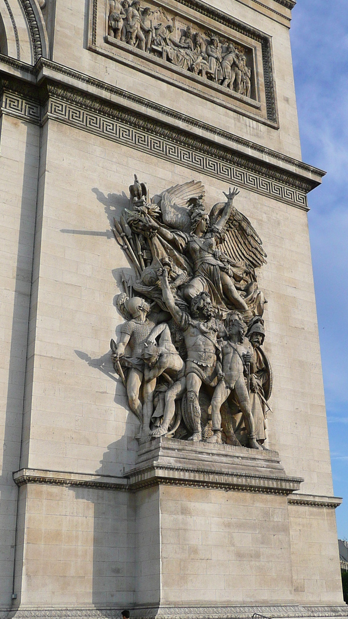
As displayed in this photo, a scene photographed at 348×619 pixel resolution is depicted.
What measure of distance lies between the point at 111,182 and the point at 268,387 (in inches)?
236

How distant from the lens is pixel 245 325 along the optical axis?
16906 millimetres

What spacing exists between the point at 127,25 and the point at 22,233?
699 centimetres

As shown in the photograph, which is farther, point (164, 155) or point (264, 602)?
point (164, 155)

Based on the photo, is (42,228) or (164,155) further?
(164,155)

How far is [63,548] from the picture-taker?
42.6ft

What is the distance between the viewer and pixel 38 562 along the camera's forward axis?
41.4ft

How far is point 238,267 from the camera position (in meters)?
17.8

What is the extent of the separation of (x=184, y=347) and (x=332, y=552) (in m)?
6.03

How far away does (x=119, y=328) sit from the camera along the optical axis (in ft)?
50.3

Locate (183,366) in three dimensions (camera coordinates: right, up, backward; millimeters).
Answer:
(201, -1208, -15120)

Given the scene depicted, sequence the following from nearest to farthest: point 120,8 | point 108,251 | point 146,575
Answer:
point 146,575
point 108,251
point 120,8

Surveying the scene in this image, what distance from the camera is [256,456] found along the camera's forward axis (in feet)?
49.3

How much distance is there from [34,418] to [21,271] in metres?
3.24

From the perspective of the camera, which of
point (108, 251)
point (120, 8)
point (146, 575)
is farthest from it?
point (120, 8)

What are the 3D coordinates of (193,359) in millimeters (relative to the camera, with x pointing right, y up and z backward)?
(414, -1060, -15146)

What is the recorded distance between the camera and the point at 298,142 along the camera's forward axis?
2156 cm

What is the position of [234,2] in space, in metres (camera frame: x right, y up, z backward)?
(1.81, 9.16, -21.73)

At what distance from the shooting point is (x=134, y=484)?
13.9 metres

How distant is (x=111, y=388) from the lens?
48.1 feet

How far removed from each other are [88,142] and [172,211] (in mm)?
2488

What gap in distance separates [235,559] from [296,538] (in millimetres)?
2877

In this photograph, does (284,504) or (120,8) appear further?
(120,8)
